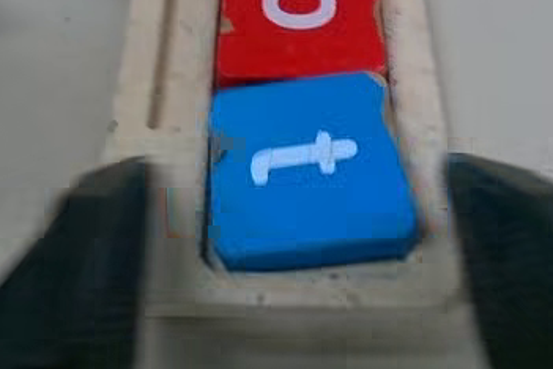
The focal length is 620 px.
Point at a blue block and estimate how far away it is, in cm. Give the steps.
Position in the image: (311, 191)
Opposite edges: (210, 183), (400, 162)
Apparent size = √((400 − 210)² + (183 − 162)²) = 191 px
Real size ≈ 3.0 cm
Depth = focal length × real size / apparent size = 620 × 3.0 / 191 = 9.7 cm
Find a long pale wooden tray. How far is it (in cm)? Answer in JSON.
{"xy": [163, 92], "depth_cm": 11.4}
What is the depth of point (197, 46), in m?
0.120
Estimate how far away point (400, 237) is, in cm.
9.0
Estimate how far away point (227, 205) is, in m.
0.096
